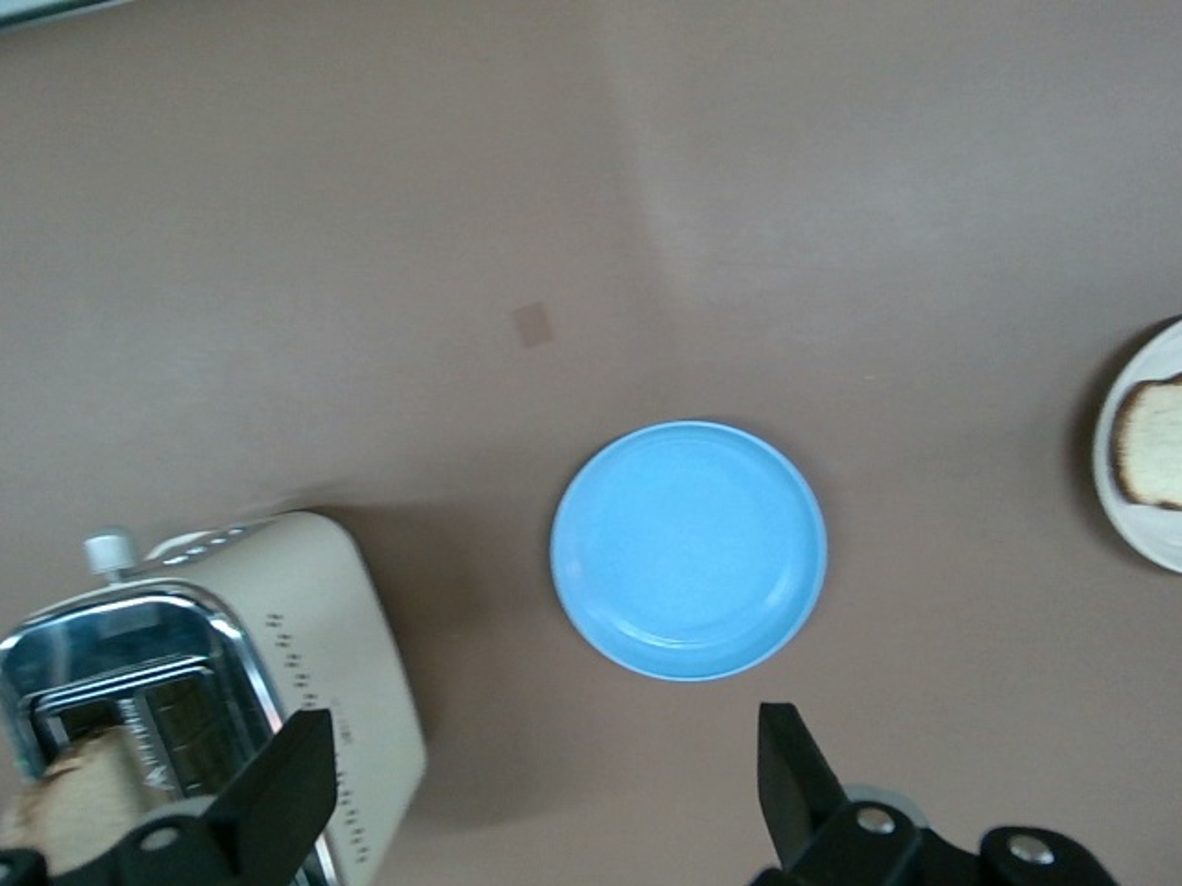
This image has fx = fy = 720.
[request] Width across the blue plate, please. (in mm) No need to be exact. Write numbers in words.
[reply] two hundred one millimetres
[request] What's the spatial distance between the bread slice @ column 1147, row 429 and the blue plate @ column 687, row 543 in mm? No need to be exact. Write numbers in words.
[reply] three hundred thirty-three millimetres
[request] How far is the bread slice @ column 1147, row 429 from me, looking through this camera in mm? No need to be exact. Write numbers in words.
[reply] four hundred ninety-nine millimetres
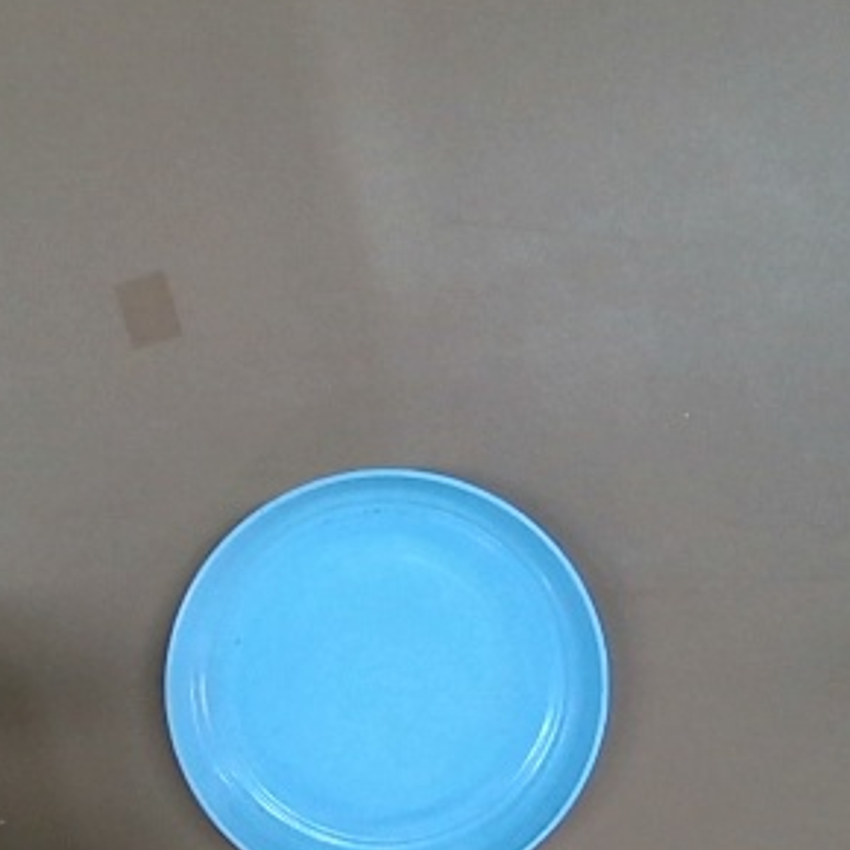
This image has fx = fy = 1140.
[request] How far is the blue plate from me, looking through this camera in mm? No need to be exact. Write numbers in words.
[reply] five hundred twenty-three millimetres
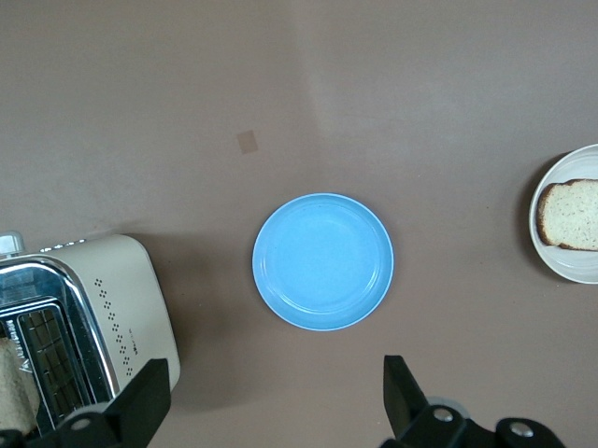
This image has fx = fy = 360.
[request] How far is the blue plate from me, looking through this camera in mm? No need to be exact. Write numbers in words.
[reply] five hundred twenty-three millimetres
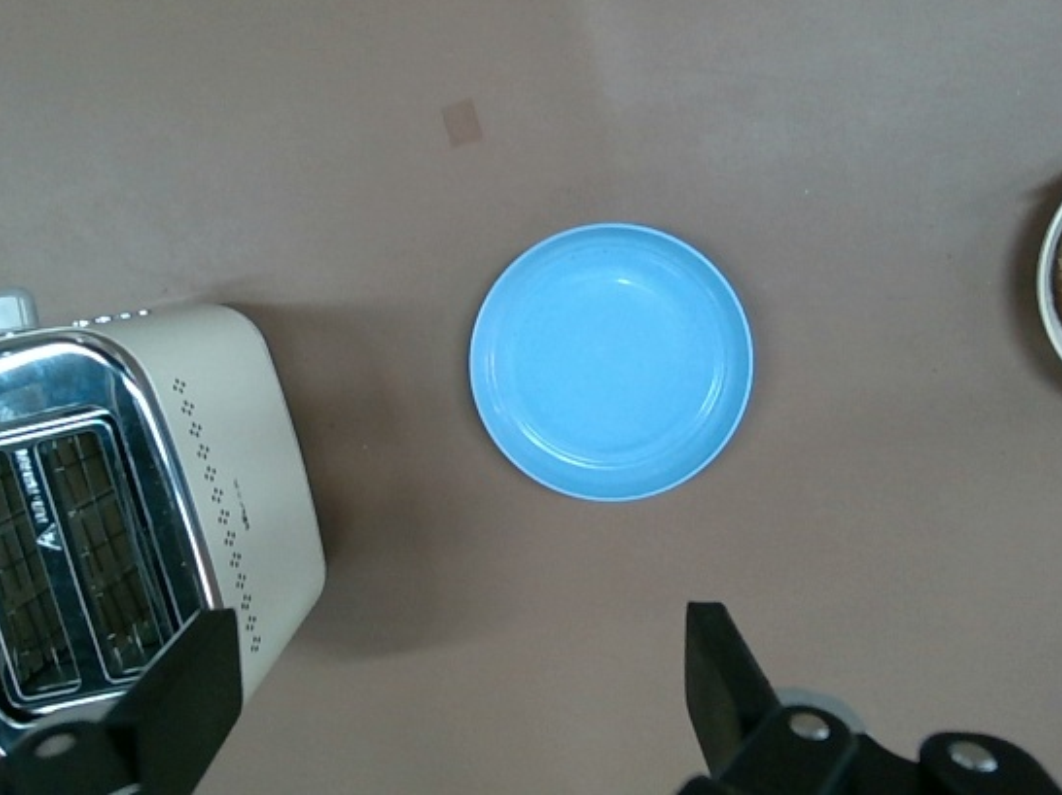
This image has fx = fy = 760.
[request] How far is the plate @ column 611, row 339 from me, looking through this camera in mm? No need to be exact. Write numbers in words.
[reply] five hundred forty-four millimetres
